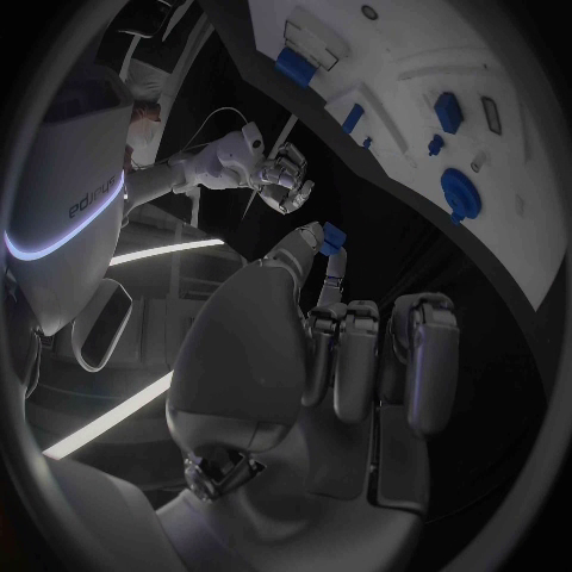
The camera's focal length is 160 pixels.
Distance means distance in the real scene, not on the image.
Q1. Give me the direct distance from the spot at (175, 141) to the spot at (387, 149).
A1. 62.8 inches.

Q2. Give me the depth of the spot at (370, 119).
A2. 6.6 inches.

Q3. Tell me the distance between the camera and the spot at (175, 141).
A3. 38.2 inches.

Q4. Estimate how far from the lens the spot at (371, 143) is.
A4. 9.1 inches.

